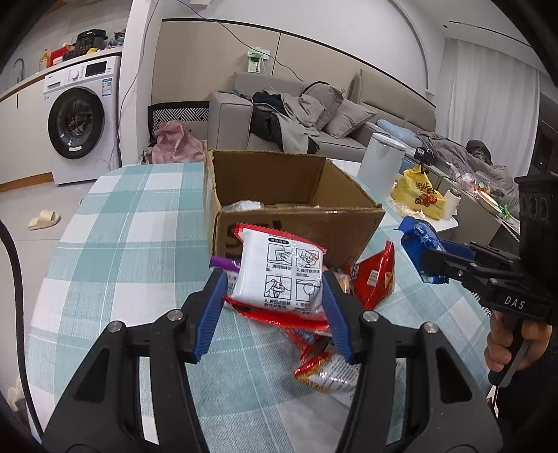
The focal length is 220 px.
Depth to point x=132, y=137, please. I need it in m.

1.12

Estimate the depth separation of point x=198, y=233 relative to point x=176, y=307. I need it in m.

0.10

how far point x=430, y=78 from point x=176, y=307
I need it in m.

3.80

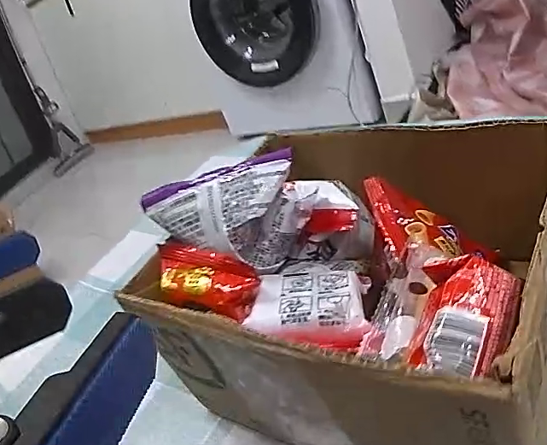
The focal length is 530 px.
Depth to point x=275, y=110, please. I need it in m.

1.78

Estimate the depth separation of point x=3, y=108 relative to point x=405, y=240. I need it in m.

2.16

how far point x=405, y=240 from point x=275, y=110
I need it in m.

1.58

